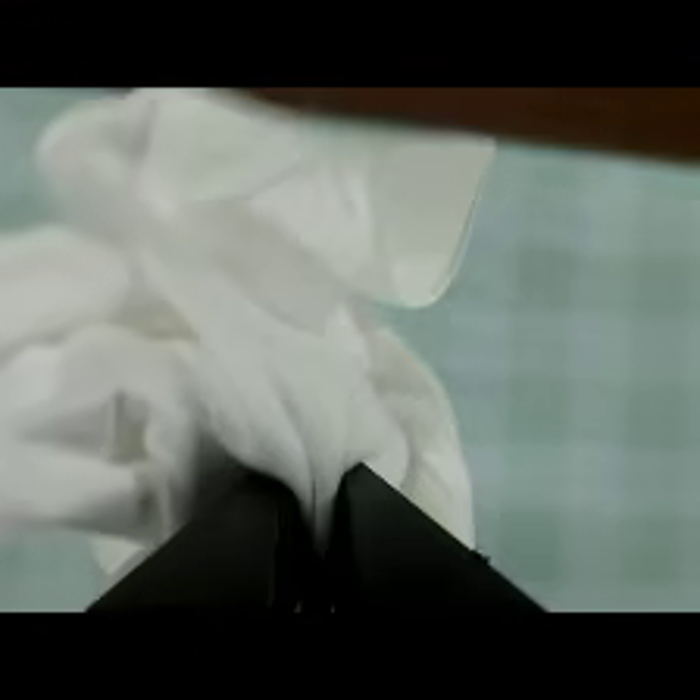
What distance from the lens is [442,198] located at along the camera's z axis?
0.44 metres

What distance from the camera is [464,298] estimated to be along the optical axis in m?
0.45

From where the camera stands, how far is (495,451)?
0.45 meters

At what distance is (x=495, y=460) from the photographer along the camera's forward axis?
1.465 ft

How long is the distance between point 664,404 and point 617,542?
0.09 m

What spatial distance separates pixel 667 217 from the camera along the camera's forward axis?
1.548ft

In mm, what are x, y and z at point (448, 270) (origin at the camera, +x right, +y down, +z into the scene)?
(72, -54, 445)

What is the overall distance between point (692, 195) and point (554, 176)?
0.09m

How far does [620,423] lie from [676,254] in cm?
11.3

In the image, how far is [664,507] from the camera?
0.46 m

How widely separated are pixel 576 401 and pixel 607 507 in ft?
0.22

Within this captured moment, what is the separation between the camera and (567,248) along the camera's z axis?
1.512 feet

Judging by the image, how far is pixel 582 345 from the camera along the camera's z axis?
0.46m

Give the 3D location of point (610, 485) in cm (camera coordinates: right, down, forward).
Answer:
(17.3, 7.5, 45.6)

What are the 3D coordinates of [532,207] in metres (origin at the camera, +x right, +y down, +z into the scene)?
(0.126, -0.094, 0.458)

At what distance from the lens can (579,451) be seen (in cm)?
45.5

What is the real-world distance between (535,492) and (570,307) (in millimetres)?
114

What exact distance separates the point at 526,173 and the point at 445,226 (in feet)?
0.22
